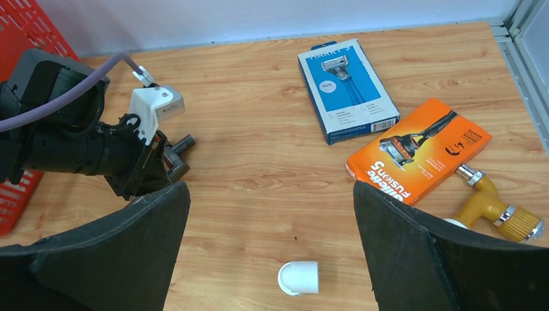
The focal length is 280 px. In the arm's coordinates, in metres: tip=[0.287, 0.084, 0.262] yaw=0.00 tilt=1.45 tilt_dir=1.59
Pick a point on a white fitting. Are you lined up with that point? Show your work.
White fitting: pixel (298, 273)
Where the gripper would land, going straight down: (299, 262)
Error right in the image ≈ -0.001 m
Error up in the image ≈ -0.012 m
Image right, in the arm's axes = (cos(yaw), sin(yaw)) = (cos(0.00), sin(0.00)) = (1.000, 0.000)
Image up, in the arm's axes = (-sin(yaw), cos(yaw)) = (0.000, 1.000)
Move = error right · image right + error up · image up = -0.001 · (1.000, 0.000) + (-0.012) · (0.000, 1.000) = (-0.001, -0.012) m
New position = tip + move = (0.287, 0.084) + (-0.001, -0.012) = (0.286, 0.072) m
Length of the move = √((-0.001)² + (-0.012)²) = 0.012 m
Lined up (within 0.02 m)? 0.012 < 0.02, so yes
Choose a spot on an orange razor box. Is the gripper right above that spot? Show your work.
Orange razor box: pixel (414, 155)
Where the gripper would land, going straight down: (299, 262)
Error right in the image ≈ 0.166 m
Error up in the image ≈ 0.141 m
Image right, in the arm's axes = (cos(yaw), sin(yaw)) = (cos(0.00), sin(0.00)) = (1.000, 0.000)
Image up, in the arm's axes = (-sin(yaw), cos(yaw)) = (0.000, 1.000)
Move = error right · image right + error up · image up = 0.166 · (1.000, 0.000) + 0.141 · (0.000, 1.000) = (0.166, 0.141) m
New position = tip + move = (0.287, 0.084) + (0.166, 0.141) = (0.453, 0.225) m
Length of the move = √(0.166² + 0.141²) = 0.218 m
Lined up (within 0.02 m)? 0.218 ≥ 0.02, so no
